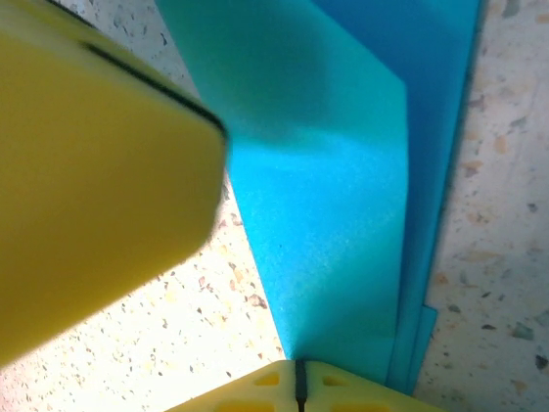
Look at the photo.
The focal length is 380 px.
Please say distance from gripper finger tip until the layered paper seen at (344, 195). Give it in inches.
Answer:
About 1.9 in.
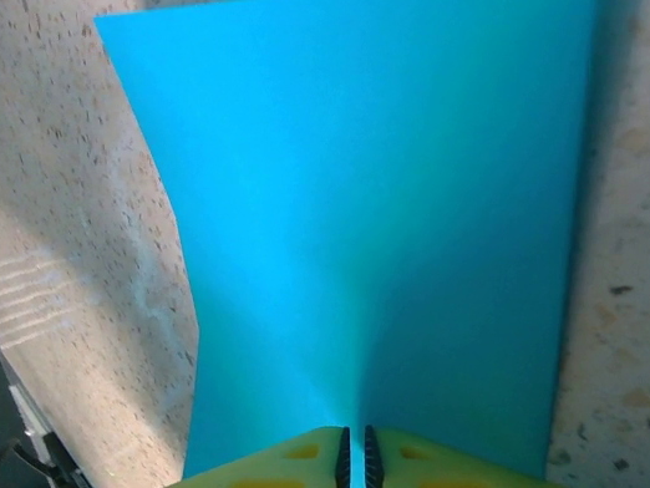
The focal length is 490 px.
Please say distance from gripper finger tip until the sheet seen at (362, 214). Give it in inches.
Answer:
About 1.8 in.
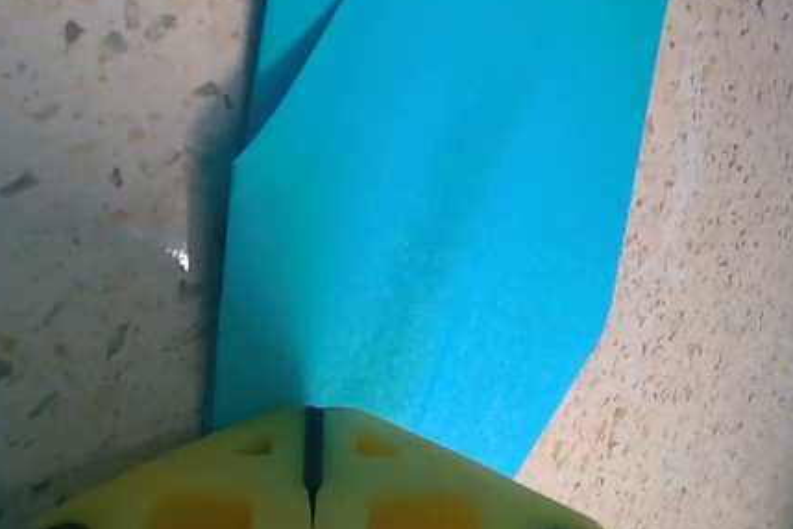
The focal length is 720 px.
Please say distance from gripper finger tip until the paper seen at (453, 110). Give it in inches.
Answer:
About 1.9 in.
